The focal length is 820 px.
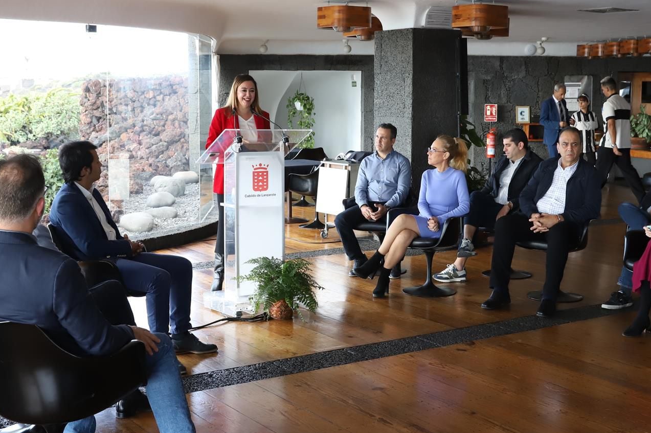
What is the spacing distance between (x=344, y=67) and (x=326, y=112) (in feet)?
4.58

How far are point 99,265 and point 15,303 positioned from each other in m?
1.73

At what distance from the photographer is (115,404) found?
4.19 m

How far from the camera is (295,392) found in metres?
4.39

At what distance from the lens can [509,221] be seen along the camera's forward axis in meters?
6.12

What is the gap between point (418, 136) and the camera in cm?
818

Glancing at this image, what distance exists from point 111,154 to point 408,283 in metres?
3.33

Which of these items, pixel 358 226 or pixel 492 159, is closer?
pixel 358 226

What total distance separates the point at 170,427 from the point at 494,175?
15.1 feet

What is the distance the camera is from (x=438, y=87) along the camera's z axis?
8.23 metres

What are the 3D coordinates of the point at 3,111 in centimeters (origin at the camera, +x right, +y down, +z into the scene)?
(-282, -92, 722)

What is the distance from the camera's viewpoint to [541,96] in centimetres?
1451

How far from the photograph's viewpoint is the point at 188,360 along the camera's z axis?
492 cm

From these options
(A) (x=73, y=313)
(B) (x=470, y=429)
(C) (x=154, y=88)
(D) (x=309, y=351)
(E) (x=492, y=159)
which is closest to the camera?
(A) (x=73, y=313)

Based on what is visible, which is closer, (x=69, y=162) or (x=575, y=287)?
(x=69, y=162)

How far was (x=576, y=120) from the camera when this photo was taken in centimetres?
1234

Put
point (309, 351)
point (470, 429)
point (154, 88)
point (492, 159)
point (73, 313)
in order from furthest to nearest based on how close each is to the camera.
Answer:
1. point (492, 159)
2. point (154, 88)
3. point (309, 351)
4. point (470, 429)
5. point (73, 313)

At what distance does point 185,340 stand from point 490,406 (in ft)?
6.26

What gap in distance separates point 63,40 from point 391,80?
10.6ft

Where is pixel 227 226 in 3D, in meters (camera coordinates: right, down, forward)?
(-0.70, 0.07, 5.89)

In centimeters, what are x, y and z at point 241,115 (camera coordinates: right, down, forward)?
(-64, -77, 623)

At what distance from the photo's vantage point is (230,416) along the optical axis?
407 cm
